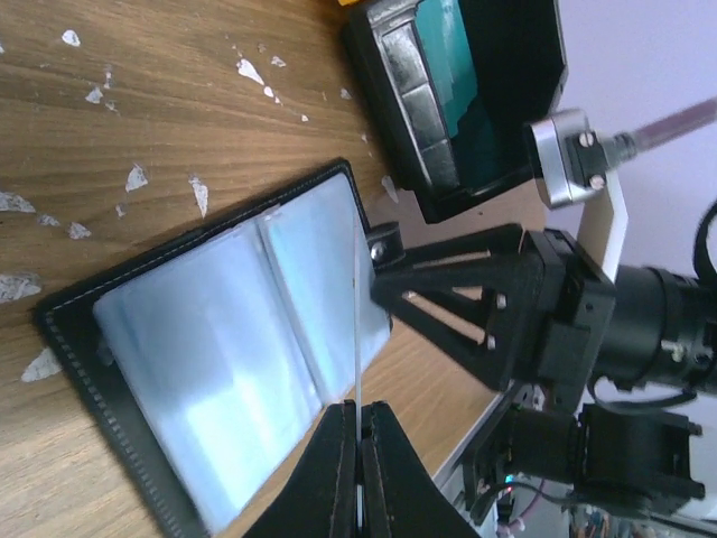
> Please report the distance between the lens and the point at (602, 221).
It's 19.6 cm away.
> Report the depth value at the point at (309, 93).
21.0 cm.
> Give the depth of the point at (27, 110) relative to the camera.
Somewhere near 11.7 cm.
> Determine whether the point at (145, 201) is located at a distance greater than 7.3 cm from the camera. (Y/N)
Y
